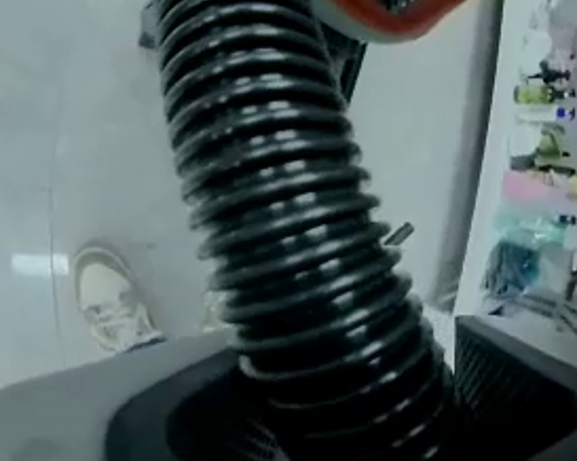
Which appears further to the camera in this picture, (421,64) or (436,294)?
(436,294)

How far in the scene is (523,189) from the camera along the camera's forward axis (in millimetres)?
772

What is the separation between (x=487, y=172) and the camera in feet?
2.693

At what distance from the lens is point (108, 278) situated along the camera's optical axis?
0.557 metres

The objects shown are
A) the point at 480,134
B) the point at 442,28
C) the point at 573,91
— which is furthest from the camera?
the point at 480,134

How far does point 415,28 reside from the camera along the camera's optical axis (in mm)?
268

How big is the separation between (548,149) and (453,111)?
1.190ft

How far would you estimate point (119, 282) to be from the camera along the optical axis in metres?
0.568

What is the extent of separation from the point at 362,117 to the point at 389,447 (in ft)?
2.454

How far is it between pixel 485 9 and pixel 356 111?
73.3 cm

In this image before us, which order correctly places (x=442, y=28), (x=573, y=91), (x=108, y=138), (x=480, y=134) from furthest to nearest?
(x=480, y=134) → (x=442, y=28) → (x=573, y=91) → (x=108, y=138)

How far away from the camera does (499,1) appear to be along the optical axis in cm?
85.6

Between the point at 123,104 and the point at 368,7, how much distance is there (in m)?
0.413

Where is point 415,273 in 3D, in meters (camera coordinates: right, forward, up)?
(0.413, 1.023, -0.156)

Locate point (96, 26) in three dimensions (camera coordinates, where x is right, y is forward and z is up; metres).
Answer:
(-0.313, 0.421, 0.289)

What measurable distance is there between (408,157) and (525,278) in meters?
0.693

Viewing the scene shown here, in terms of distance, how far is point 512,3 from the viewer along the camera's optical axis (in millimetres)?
670

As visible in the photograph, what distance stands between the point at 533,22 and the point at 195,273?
1206 mm

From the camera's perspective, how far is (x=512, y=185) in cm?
79.7

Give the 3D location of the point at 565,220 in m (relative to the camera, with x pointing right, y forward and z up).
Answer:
(0.755, 0.685, -0.006)

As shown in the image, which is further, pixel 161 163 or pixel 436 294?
pixel 436 294

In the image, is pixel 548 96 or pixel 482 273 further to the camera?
pixel 482 273

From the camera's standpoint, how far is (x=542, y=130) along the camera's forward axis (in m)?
0.766
